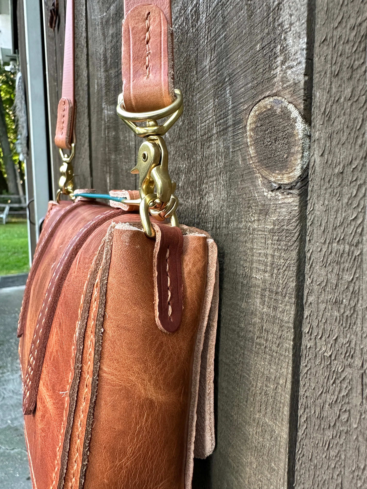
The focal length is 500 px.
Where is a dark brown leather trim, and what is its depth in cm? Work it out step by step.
Location: (51, 310)
Endpoints: (23, 411), (103, 212)
Apparent span = √((103 - 23)² + (411 - 212)²) = 214 px
Actual span ≈ 12.4 cm
Distance = focal length × actual span / apparent span = 500 × 12.4 / 214 = 29.0 cm
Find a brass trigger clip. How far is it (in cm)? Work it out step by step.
Location: (153, 164)
Endpoints: (152, 111), (155, 234)
Apparent span = √((155 - 152)² + (234 - 111)²) = 123 px
Actual span ≈ 6.0 cm
Distance = focal length × actual span / apparent span = 500 × 6.0 / 123 = 24.4 cm
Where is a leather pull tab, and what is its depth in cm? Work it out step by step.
Location: (168, 277)
Endpoints: (167, 224), (169, 332)
Apparent span = √((169 - 167)² + (332 - 224)²) = 108 px
Actual span ≈ 5.1 cm
Distance = focal length × actual span / apparent span = 500 × 5.1 / 108 = 23.6 cm
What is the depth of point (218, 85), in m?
0.266
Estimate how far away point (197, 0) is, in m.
0.280
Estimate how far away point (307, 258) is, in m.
0.217
